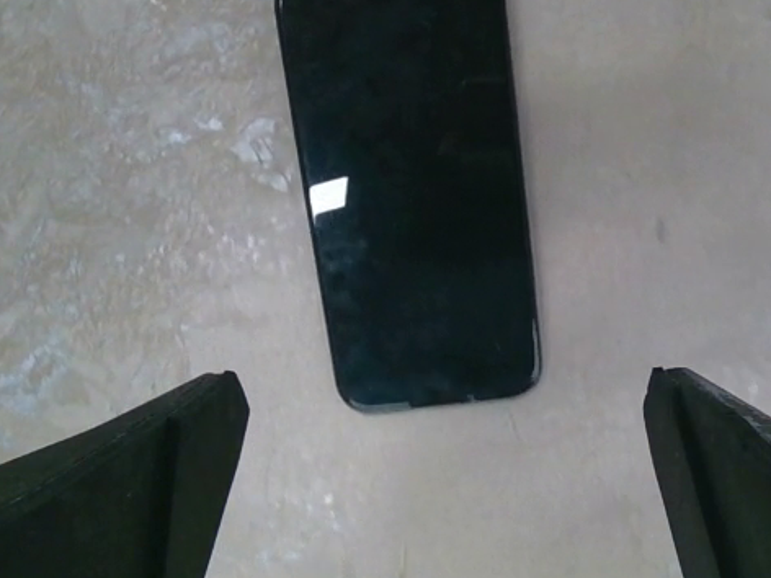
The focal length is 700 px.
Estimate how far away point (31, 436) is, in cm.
24.9
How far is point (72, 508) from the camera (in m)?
0.086
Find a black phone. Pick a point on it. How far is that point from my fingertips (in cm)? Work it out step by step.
Where the fingertips would meet: pixel (447, 385), depth ≈ 14.8 cm
Black phone: pixel (410, 178), depth ≈ 22.7 cm
Ahead = object depth - fingertip depth = 22.7 - 14.8 = 7.9 cm
Right of the fingertips ≈ -1.6 cm
Down from the fingertips ≈ -5.3 cm
Straight-line distance = sqrt(ahead^2 + right^2 + down^2) = sqrt(7.9^2 + (-1.6)^2 + (-5.3)^2) = 9.6 cm
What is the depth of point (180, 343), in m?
0.243
